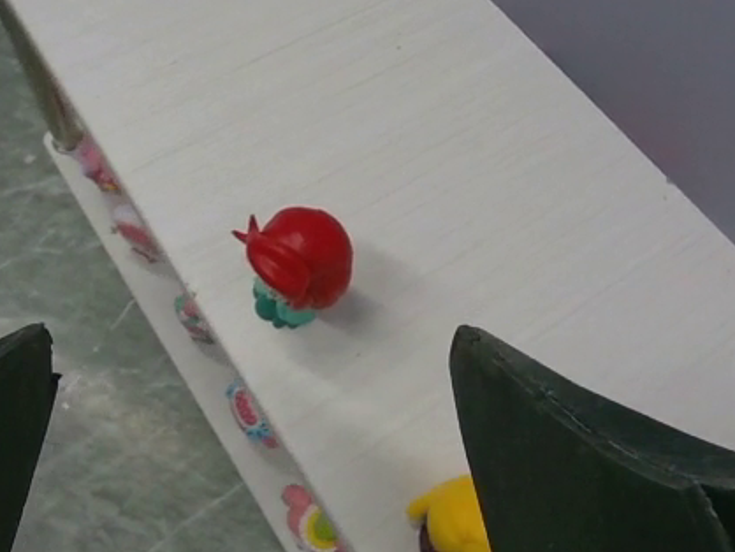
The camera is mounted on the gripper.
Estimate how far the red-haired toy seen at column 299, row 255 sits to the left or right of the gripper tips.
right: 1.3 centimeters
State whether the yellow toy seen at column 447, row 514 appears left or right of the gripper.
right
Along the approach direction, how far must the gripper still advance to reach the red-haired toy seen at column 299, row 255?
5.8 centimeters
